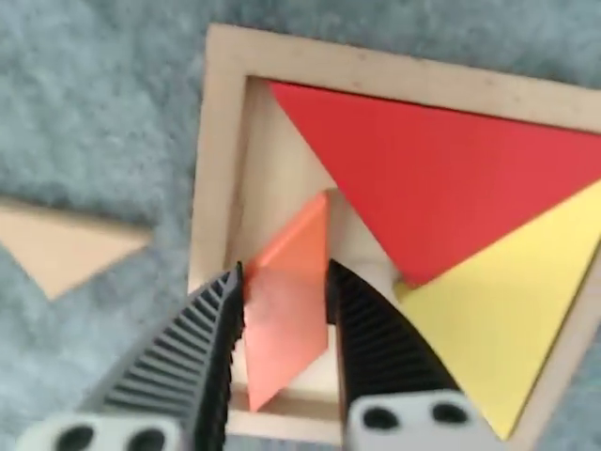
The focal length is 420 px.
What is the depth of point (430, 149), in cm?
11.1
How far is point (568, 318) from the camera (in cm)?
13.0
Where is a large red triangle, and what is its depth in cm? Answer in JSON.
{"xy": [442, 179], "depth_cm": 11.4}
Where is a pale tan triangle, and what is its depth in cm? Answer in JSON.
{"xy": [57, 249], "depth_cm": 11.9}
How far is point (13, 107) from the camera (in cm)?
11.2
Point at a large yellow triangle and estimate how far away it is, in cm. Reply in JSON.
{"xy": [506, 319], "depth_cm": 13.1}
